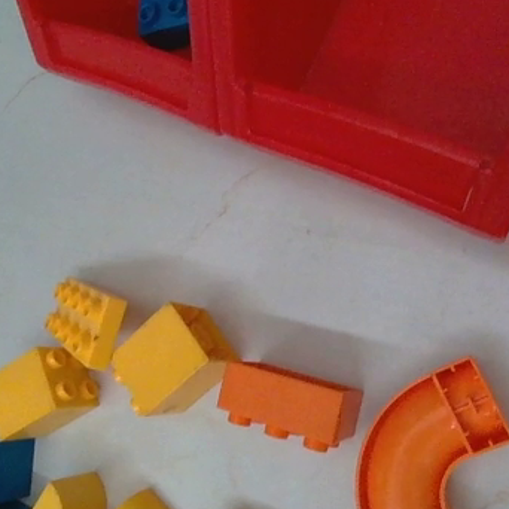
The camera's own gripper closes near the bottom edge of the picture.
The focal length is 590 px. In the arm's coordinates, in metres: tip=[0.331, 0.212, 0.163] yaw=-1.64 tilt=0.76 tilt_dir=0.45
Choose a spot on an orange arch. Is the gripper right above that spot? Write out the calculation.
Orange arch: at (447, 420)
Where the gripper would land: (390, 437)
Error right in the picture ≈ 0.021 m
Error up in the picture ≈ 0.007 m
Picture right, in the arm's axes = (cos(yaw), sin(yaw)) = (cos(-1.64), sin(-1.64)) = (-0.069, -0.998)
Picture up, in the arm's axes = (-sin(yaw), cos(yaw)) = (0.998, -0.069)
Move = error right * picture right + error up * picture up = 0.021 * (-0.069, -0.998) + 0.007 * (0.998, -0.069) = (0.006, -0.021) m
Target = tip + move = (0.331, 0.212) + (0.006, -0.021) = (0.337, 0.191) m
Distance to move = sqrt(0.006^2 + (-0.021)^2) = 0.022 m
Lined up (within 0.02 m)? 0.022 >= 0.02, so no
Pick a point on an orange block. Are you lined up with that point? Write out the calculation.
Orange block: at (292, 402)
Where the gripper would land: (390, 437)
Error right in the picture ≈ -0.031 m
Error up in the picture ≈ 0.013 m
Picture right, in the arm's axes = (cos(yaw), sin(yaw)) = (cos(-1.64), sin(-1.64)) = (-0.069, -0.998)
Picture up, in the arm's axes = (-sin(yaw), cos(yaw)) = (0.998, -0.069)
Move = error right * picture right + error up * picture up = -0.031 * (-0.069, -0.998) + 0.013 * (0.998, -0.069) = (0.015, 0.030) m
Target = tip + move = (0.331, 0.212) + (0.015, 0.030) = (0.346, 0.242) m
Distance to move = sqrt(0.015^2 + 0.030^2) = 0.034 m
Lined up (within 0.02 m)? 0.034 >= 0.02, so no
